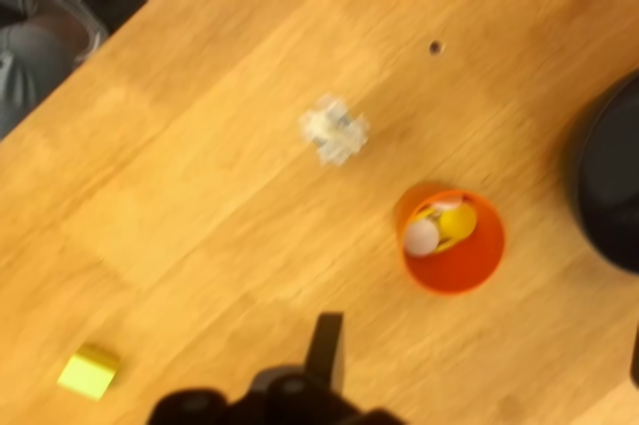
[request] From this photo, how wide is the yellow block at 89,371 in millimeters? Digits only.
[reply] 37
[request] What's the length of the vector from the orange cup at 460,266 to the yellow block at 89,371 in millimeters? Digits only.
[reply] 309
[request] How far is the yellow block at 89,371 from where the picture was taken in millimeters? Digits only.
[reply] 438
